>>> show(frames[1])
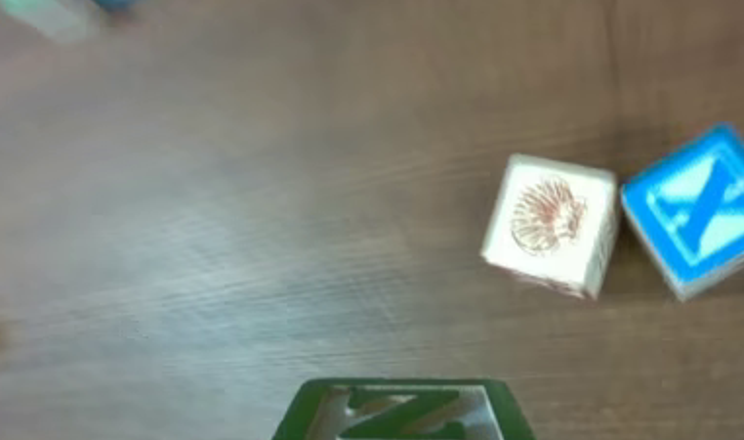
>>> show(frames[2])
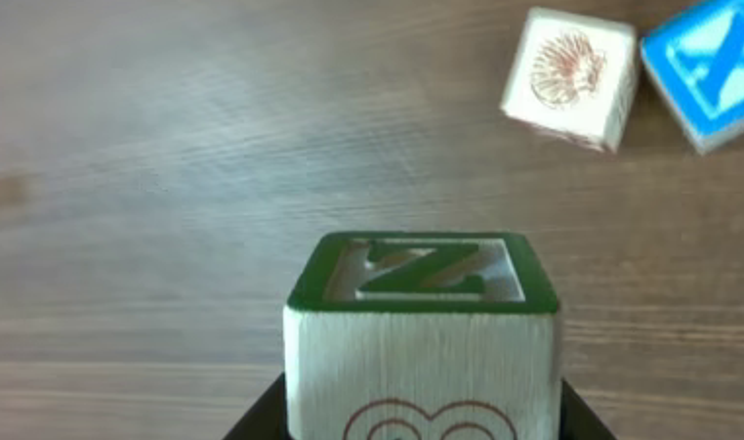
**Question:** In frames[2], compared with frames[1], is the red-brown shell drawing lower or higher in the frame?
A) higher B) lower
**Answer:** A)

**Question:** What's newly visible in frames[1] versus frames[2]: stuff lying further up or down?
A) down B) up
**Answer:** B)

